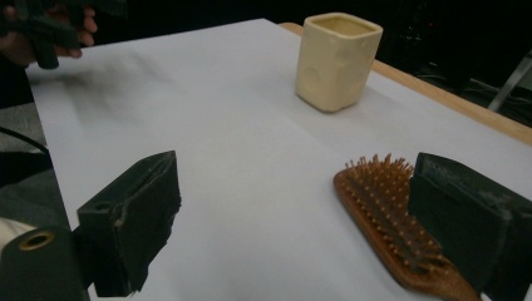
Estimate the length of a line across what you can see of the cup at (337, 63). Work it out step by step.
Physical size: about 9.4 cm
Edge pixels: (301, 51), (367, 73)
Size in the image = sqrt((367 - 301)^2 + (73 - 51)^2) = 70 px
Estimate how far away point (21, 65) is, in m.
0.39
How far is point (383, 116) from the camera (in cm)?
39.1
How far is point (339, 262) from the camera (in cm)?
22.4
